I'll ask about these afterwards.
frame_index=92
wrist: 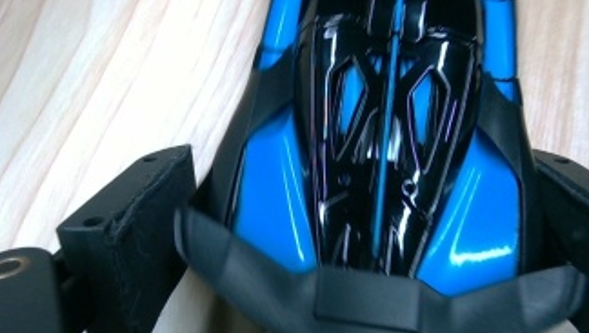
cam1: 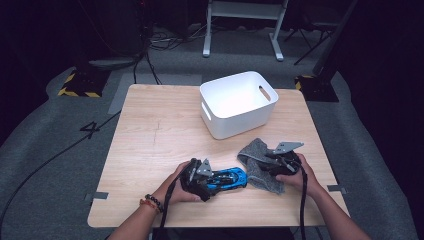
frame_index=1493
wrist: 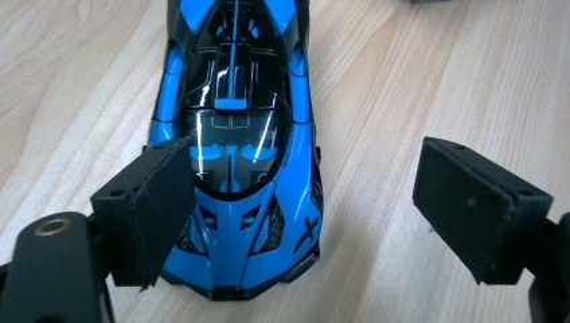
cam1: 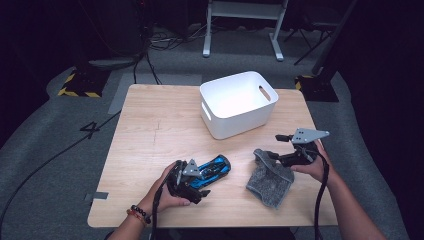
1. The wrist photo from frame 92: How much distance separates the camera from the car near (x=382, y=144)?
~0.078 metres
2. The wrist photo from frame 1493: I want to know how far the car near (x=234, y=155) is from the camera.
~0.109 metres
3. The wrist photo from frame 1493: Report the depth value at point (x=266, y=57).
~0.122 metres
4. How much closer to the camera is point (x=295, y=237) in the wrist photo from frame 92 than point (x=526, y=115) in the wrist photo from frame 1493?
0.082 metres
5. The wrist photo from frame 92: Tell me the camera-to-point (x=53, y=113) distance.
~0.120 metres
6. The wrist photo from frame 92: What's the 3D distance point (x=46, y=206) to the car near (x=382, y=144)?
~0.089 metres
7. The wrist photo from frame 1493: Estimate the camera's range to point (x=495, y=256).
~0.064 metres
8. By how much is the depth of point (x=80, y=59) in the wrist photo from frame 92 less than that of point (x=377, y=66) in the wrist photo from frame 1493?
0.034 metres
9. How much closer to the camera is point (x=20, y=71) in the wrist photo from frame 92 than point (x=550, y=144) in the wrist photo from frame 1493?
0.022 metres
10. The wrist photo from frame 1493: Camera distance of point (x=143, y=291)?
~0.110 metres
